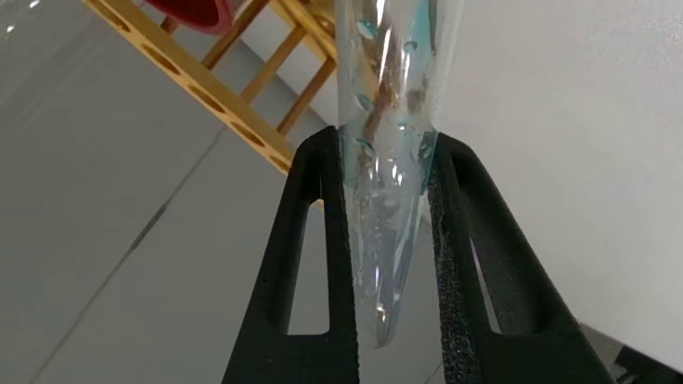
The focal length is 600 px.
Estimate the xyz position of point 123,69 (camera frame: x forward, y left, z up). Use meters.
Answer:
(0.469, 0.172, 0.098)

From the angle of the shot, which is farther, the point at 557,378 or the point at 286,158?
the point at 286,158

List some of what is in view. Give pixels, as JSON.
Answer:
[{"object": "slim glass test tube", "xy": [388, 121]}]

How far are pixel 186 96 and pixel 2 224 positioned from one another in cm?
17.4

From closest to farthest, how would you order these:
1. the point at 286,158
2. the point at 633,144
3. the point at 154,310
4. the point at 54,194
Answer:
the point at 633,144 → the point at 286,158 → the point at 54,194 → the point at 154,310

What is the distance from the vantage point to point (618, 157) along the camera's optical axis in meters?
0.278

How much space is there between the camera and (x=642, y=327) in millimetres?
514

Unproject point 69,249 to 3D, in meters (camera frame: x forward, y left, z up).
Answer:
(0.487, 0.222, -0.047)

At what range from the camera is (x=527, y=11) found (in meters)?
0.224

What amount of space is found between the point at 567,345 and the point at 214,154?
0.480 metres

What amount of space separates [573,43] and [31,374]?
0.489 metres

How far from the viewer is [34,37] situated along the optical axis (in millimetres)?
427

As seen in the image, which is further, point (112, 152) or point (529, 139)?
point (112, 152)

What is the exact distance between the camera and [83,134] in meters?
0.466

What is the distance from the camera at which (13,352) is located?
0.487 m

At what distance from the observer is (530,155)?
1.119 ft

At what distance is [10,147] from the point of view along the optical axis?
440 mm

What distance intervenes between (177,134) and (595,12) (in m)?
0.383
